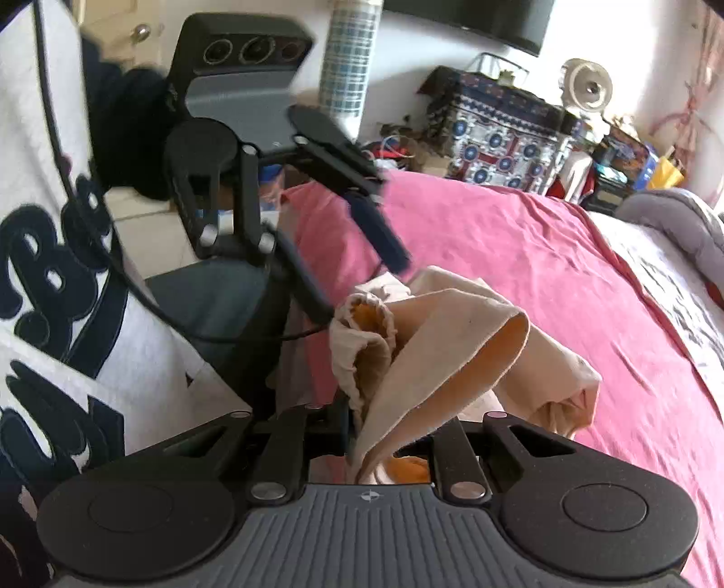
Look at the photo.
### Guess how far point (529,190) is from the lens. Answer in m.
1.49

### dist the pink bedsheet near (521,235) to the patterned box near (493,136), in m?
1.07

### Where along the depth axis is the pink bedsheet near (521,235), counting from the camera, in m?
0.47

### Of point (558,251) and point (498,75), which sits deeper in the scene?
point (498,75)

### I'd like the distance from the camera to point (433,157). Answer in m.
1.29

